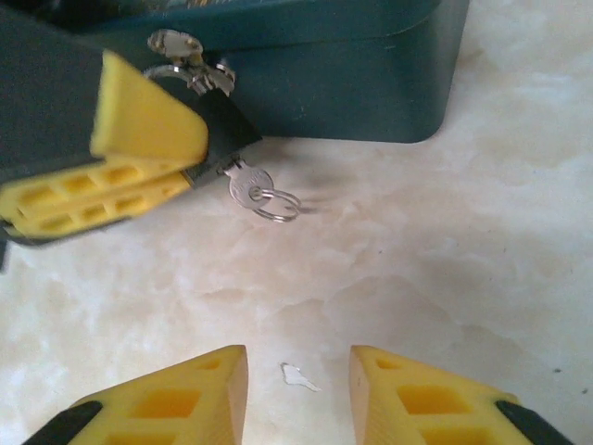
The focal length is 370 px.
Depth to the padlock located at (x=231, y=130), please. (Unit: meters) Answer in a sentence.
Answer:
The distance from the camera to the padlock located at (x=231, y=130) is 0.133 meters.
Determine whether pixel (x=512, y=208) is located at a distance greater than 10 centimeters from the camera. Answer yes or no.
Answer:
Yes
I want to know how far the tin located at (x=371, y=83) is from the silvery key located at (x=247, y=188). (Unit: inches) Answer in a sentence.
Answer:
The segment joining the tin located at (x=371, y=83) and the silvery key located at (x=247, y=188) has a length of 2.3 inches.
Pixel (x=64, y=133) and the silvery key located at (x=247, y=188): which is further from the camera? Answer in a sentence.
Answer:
From the camera's viewpoint, the farther of pixel (x=64, y=133) and the silvery key located at (x=247, y=188) is the silvery key located at (x=247, y=188).
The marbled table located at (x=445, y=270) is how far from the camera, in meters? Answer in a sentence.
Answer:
The distance between the lens and the marbled table located at (x=445, y=270) is 0.134 meters.
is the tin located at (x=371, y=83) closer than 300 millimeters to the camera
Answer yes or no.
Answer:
Yes
